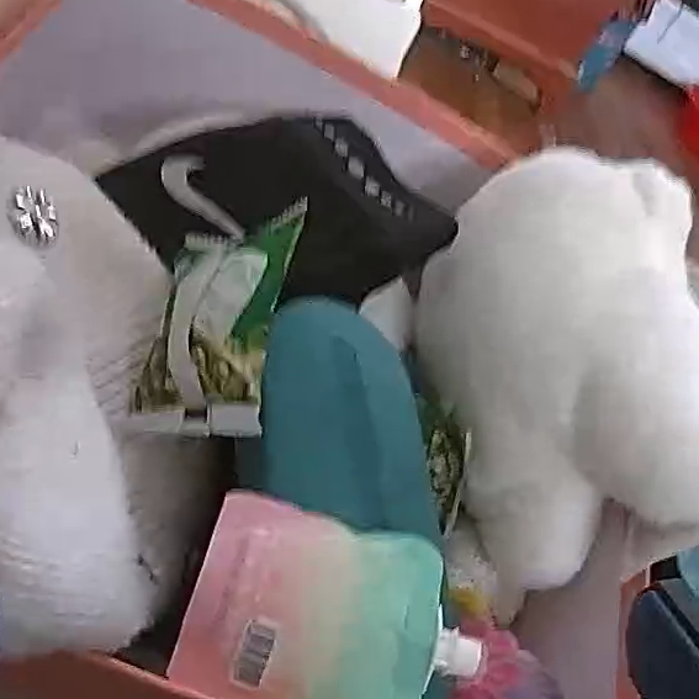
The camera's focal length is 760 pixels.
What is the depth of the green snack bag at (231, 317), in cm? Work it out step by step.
Physical size ≈ 4.1 cm
Endpoints: (166, 303), (269, 325)
Size in pixels = √((269 - 166)² + (325 - 303)²) = 105 px
Distance = focal length · physical size / size in pixels = 760 · 4.1 / 105 = 29.7 cm
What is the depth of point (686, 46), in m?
2.257
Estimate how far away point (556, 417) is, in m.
0.328
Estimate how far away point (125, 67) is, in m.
0.394
